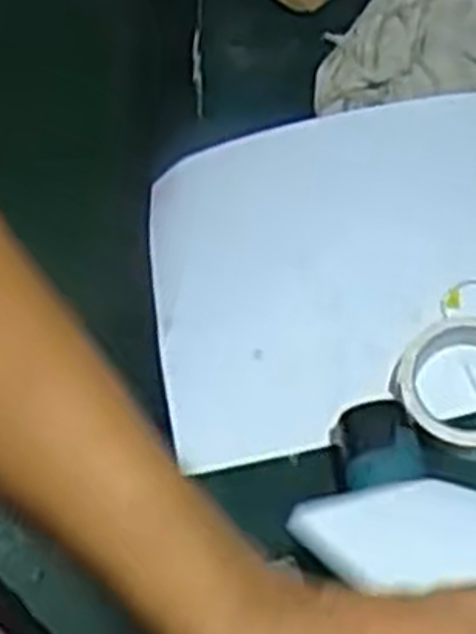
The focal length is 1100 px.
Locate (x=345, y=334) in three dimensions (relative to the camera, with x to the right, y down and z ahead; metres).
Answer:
(0.079, 0.013, 0.804)

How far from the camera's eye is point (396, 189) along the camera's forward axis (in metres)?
0.840

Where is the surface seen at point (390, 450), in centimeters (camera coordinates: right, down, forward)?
(10.0, 8.7, 72.1)

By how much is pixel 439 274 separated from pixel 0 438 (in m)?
0.468

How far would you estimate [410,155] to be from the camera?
850 mm

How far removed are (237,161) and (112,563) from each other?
0.509m

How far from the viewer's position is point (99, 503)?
416mm

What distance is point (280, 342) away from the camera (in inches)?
31.68

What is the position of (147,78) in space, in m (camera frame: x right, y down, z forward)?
(-0.161, -0.430, 1.985)

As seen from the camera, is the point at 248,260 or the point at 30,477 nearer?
the point at 30,477

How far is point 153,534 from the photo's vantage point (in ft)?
1.358

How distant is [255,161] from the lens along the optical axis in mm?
874

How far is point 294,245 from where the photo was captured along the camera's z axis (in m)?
0.840

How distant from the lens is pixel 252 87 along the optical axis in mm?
918

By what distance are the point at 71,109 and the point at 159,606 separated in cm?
182.2

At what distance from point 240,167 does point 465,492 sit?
1.054 ft

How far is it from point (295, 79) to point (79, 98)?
4.199 feet

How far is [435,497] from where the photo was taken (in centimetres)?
70.0

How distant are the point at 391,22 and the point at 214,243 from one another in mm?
241

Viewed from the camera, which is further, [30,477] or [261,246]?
[261,246]
